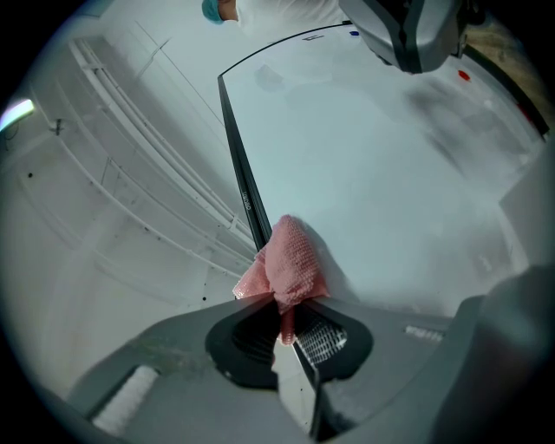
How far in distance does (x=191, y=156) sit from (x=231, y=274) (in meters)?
1.689

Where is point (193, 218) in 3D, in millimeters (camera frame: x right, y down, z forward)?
(-1448, -129, 1963)

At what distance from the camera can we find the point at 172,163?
3.558 feet

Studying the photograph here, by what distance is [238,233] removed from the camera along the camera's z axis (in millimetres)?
1759

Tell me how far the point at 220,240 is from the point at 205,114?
1882mm

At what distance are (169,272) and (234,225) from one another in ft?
3.838

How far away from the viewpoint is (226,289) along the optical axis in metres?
2.138

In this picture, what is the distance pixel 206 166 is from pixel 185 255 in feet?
4.577

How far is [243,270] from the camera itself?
2.580 meters

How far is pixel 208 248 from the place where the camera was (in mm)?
2091

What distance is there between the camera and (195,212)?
6.230 feet

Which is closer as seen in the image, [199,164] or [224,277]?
[199,164]

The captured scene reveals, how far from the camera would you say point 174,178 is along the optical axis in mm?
1088

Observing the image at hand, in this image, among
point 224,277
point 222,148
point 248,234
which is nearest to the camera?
point 222,148

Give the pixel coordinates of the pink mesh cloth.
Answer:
(290, 264)

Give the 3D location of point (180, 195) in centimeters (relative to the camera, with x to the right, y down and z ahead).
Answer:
(-148.4, -45.3, 165.8)

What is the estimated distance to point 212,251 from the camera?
2.123 meters
